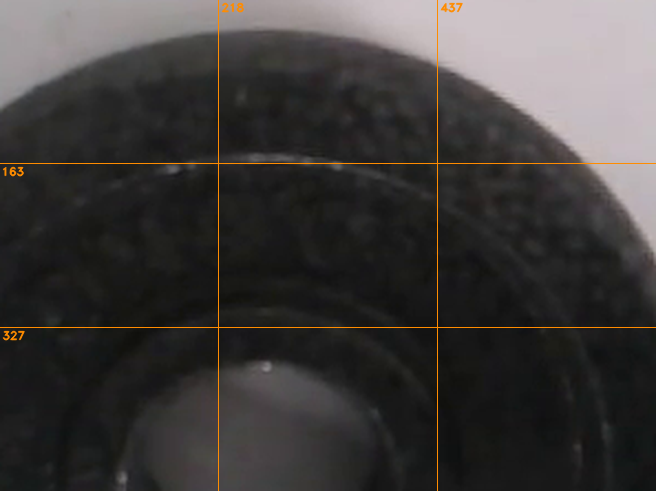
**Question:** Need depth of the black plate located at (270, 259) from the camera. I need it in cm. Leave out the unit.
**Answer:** 10.1

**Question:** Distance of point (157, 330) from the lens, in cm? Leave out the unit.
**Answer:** 10.3

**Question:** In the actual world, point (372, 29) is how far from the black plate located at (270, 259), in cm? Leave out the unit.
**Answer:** 2.6

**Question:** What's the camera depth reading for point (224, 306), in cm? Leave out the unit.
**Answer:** 10.2

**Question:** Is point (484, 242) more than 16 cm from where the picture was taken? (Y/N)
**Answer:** N

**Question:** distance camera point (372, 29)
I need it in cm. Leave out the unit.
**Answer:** 10.8

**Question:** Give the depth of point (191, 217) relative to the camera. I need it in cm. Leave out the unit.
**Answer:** 9.9

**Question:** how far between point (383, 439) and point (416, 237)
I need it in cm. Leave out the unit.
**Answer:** 2.0

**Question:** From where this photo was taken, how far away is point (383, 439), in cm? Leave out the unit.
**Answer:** 10.4

